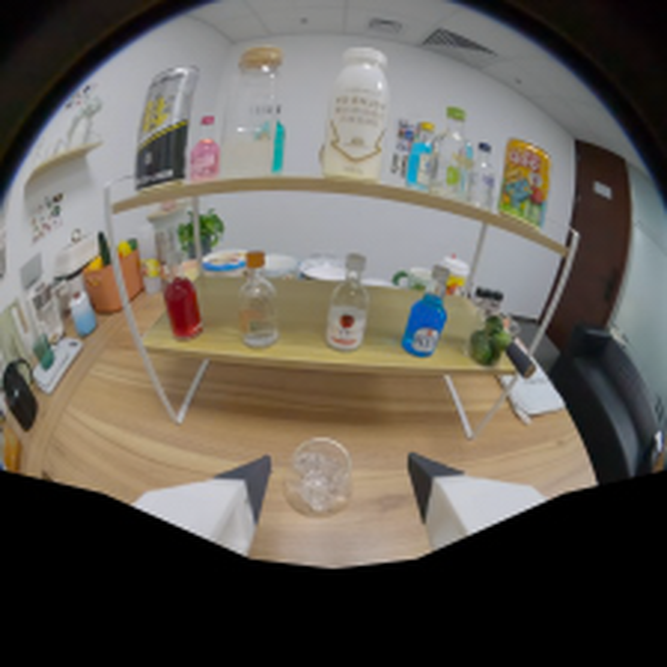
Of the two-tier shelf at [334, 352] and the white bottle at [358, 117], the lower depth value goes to the white bottle.
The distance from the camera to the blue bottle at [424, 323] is 0.253 metres.
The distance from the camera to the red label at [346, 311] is 0.246 metres.
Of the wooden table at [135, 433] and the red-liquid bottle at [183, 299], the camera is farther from the wooden table.
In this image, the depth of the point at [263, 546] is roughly 0.217 metres.
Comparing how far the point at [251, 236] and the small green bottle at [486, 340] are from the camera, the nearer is the small green bottle at [486, 340].
